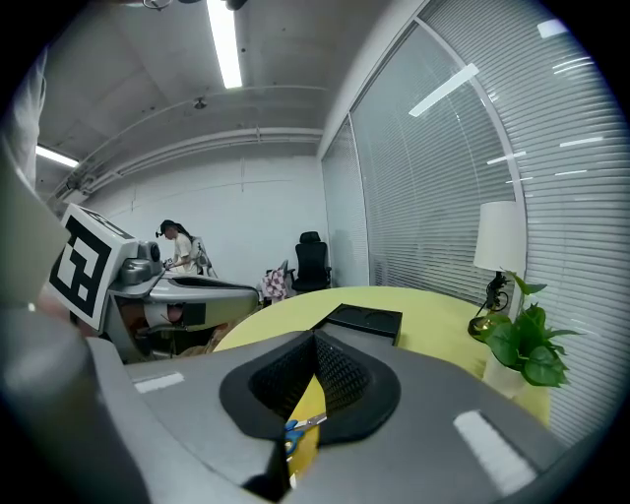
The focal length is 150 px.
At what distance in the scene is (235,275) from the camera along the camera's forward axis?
7.536ft

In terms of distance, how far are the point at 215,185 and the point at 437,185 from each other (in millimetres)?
2926

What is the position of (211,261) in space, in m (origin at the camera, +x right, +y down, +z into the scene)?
(-1.755, 0.137, 2.206)

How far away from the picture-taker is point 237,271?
2.303 m

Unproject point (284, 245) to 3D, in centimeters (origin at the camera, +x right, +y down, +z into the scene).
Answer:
(-50.2, -12.4, 240.8)

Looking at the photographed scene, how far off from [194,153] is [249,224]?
1.537m

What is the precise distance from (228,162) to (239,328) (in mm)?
2783

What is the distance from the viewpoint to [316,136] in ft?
6.729

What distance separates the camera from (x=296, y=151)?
2.357 metres

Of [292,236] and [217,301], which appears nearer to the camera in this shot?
[217,301]

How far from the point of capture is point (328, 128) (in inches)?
69.01

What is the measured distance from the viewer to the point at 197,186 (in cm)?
208.3

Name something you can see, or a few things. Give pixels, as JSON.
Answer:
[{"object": "person", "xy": [179, 246]}, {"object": "scissors", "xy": [299, 426]}]

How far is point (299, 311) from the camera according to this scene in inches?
24.63

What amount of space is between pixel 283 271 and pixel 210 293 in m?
1.918

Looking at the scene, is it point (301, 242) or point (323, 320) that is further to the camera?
point (301, 242)

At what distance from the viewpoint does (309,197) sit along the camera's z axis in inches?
95.08

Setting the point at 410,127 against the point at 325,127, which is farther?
the point at 325,127
